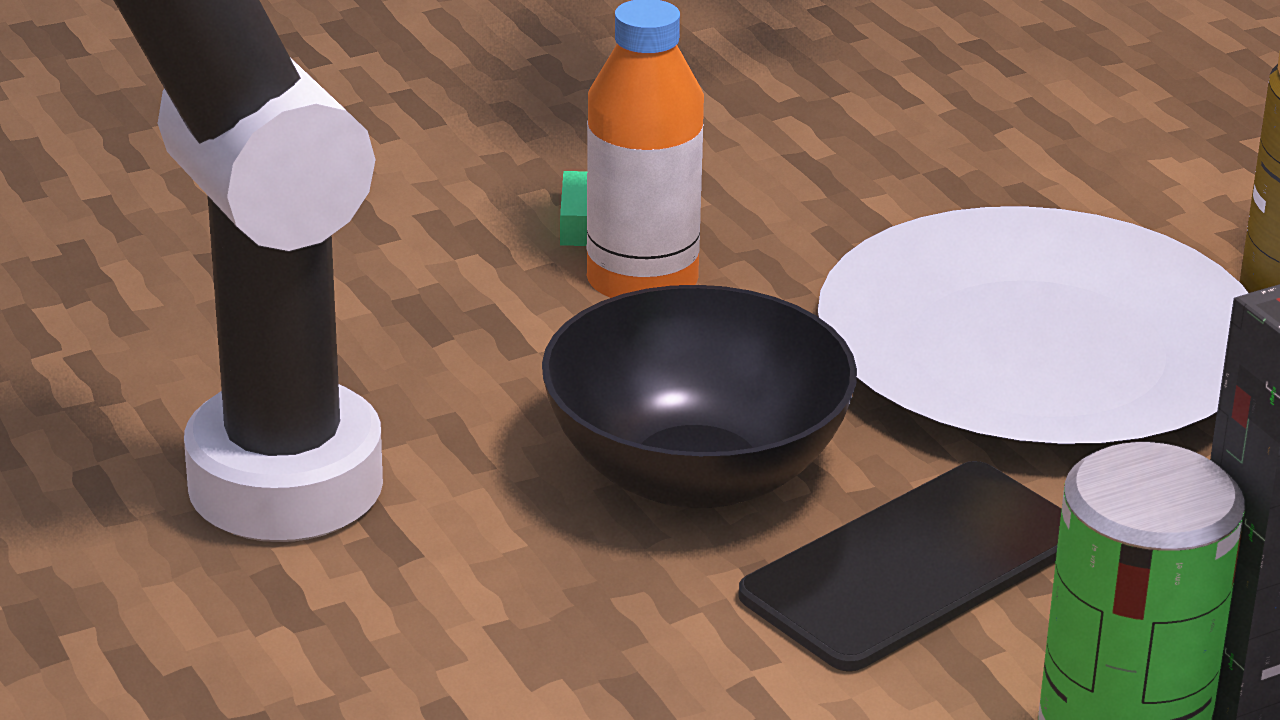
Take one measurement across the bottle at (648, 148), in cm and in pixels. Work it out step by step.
Real size ≈ 5.4 cm
Edge pixels: (587, 147), (701, 150)
Size in the image = √((701 - 587)² + (150 - 147)²) = 114 px
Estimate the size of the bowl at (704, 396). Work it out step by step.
Real size ≈ 13.2 cm
Edge pixels: (548, 396), (851, 396)
Size in the image = 851 - 548 = 303 px
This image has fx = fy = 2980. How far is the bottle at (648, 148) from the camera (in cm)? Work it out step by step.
Depth = focal length × real size / size in the image = 2980 × 5.4 / 114 = 141.2 cm
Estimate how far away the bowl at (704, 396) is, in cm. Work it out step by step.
Depth = focal length × real size / size in the image = 2980 × 13.2 / 303 = 129.8 cm
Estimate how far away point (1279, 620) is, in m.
1.130
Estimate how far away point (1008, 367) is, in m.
1.381
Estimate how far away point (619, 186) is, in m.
1.399
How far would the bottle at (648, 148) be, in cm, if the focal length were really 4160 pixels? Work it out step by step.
Depth = focal length × real size / size in the image = 4160 × 5.4 / 114 = 197.1 cm
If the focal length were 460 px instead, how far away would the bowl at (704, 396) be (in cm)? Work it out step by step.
Depth = focal length × real size / size in the image = 460 × 13.2 / 303 = 20.0 cm
